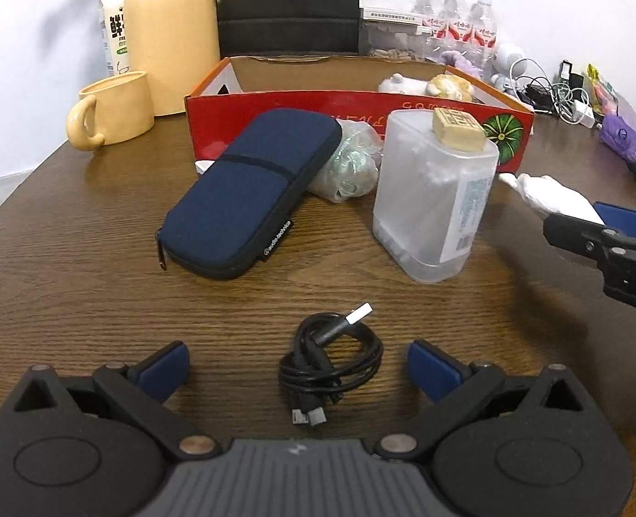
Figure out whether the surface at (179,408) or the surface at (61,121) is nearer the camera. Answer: the surface at (179,408)
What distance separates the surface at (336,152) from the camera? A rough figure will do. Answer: about 23 cm
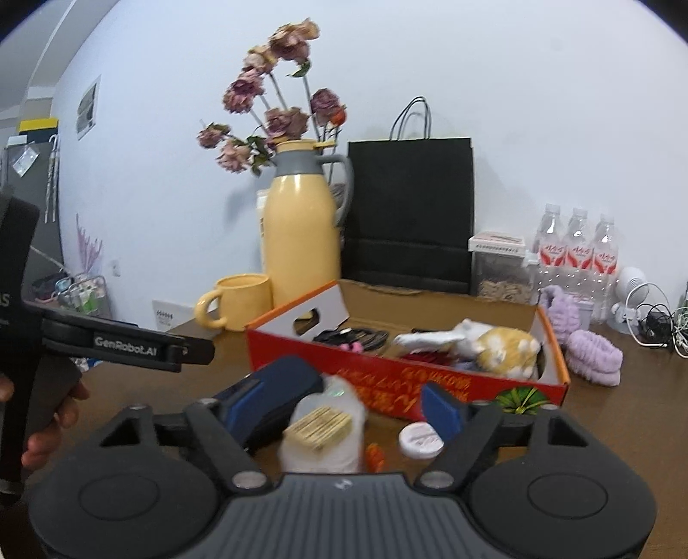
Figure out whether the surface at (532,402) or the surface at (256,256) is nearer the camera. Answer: the surface at (532,402)
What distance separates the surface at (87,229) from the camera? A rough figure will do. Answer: about 143 cm
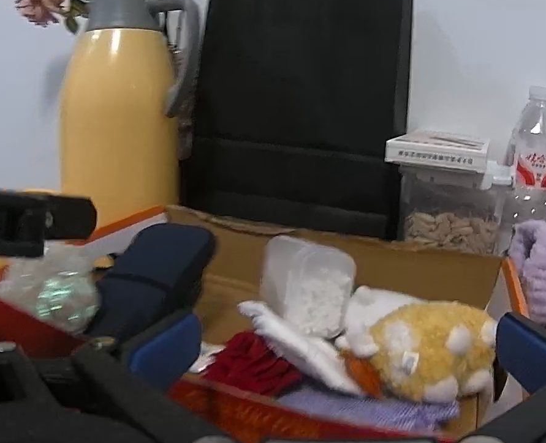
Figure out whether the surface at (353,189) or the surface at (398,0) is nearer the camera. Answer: the surface at (398,0)
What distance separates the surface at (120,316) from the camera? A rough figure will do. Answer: about 27 cm
